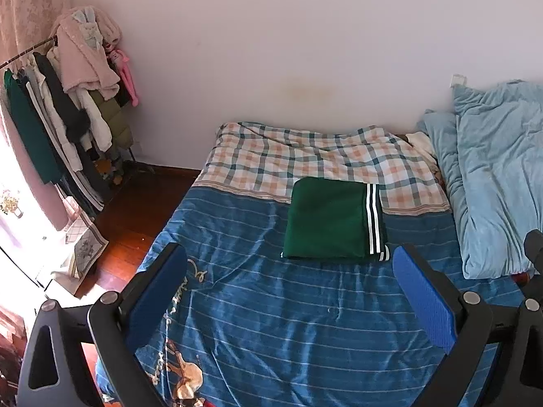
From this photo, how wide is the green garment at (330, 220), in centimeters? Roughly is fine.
28
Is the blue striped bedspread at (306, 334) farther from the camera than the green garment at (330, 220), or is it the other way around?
green garment
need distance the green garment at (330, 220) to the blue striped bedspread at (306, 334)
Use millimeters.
330
